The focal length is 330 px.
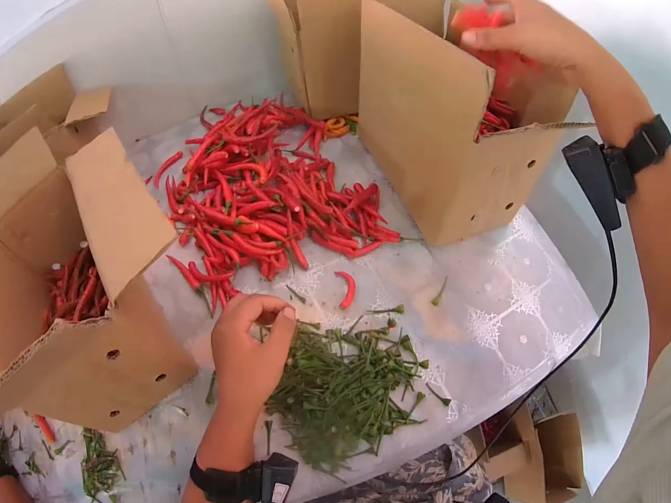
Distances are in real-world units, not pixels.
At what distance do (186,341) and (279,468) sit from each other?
200 millimetres

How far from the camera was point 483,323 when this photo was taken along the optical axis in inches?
14.82

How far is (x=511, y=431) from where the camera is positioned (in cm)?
76.1

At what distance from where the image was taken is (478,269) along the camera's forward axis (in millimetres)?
417

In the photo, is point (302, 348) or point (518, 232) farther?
point (518, 232)

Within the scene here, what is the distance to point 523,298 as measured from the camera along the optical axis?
39.3 centimetres

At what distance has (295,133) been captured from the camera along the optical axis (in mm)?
572

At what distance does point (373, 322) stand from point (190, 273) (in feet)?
0.815

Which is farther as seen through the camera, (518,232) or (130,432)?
(518,232)

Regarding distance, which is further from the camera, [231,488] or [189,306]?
[189,306]

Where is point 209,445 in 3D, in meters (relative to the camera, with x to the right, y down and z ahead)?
(-0.113, 0.176, 0.246)

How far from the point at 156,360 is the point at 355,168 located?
0.397 m

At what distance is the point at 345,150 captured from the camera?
21.47 inches

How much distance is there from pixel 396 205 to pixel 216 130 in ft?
1.087

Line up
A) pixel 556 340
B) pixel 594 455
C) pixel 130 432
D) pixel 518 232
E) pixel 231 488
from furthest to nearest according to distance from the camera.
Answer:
pixel 594 455 > pixel 518 232 > pixel 556 340 > pixel 130 432 > pixel 231 488

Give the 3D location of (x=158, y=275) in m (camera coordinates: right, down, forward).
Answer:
(-0.252, 0.033, 0.423)

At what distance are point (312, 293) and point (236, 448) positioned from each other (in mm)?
211

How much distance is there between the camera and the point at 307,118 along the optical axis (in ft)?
1.863

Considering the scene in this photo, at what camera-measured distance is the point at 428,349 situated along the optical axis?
0.363 m

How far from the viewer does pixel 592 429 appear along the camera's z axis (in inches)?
29.14

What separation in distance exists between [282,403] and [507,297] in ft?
1.029

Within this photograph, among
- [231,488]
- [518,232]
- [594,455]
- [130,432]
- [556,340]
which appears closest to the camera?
[231,488]

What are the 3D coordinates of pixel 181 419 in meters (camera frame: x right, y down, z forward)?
(-0.178, 0.194, 0.316)
